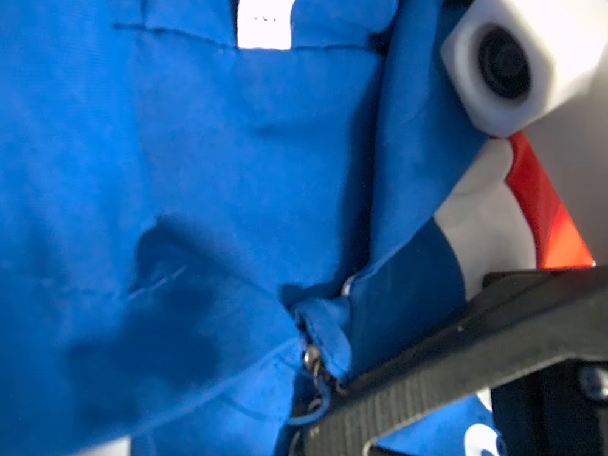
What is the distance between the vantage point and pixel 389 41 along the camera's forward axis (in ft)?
0.385

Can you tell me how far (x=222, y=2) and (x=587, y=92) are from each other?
0.277ft

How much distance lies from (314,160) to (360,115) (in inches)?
0.88

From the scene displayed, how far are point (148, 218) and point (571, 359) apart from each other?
3.38 inches

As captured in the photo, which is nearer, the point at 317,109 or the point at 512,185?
the point at 317,109

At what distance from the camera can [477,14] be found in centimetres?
9.9

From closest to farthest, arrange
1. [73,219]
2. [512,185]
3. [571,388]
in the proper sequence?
[73,219], [571,388], [512,185]

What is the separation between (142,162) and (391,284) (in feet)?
0.221

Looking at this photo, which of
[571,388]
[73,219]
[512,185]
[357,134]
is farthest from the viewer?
[512,185]

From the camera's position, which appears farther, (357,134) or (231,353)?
(357,134)

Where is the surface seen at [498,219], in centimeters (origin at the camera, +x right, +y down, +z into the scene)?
(6.4, -0.2, 14.0)

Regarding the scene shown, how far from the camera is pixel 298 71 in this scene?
0.099 metres

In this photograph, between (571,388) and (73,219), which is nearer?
(73,219)

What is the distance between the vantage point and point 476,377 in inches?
3.23

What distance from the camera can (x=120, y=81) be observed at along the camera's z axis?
0.218 ft

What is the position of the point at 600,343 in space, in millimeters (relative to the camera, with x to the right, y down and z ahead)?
(53, 20, 76)

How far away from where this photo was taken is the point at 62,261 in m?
0.061

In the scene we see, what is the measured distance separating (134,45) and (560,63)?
85 mm

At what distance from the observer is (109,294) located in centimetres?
6.7

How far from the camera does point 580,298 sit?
0.080 meters

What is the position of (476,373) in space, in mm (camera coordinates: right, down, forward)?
(34, 27, 82)

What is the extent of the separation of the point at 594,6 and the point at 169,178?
92 millimetres

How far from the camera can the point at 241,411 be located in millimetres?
74
